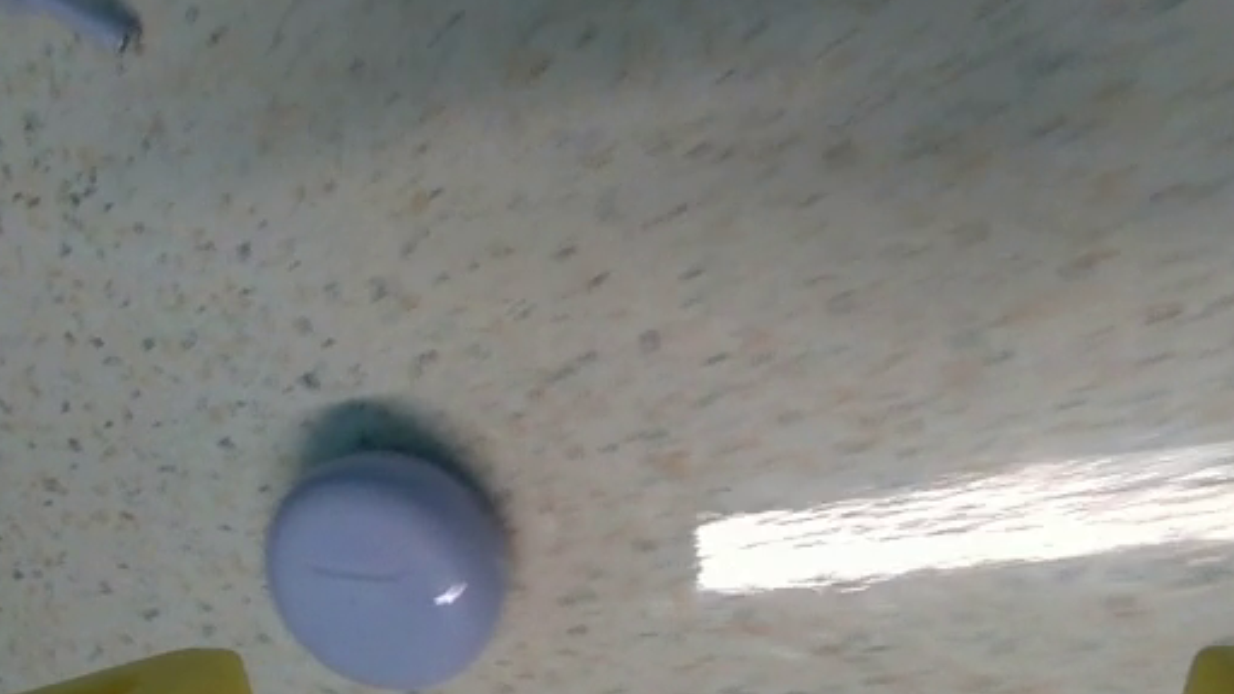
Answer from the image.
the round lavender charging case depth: 17.5 cm.
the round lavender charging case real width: 4.7 cm.
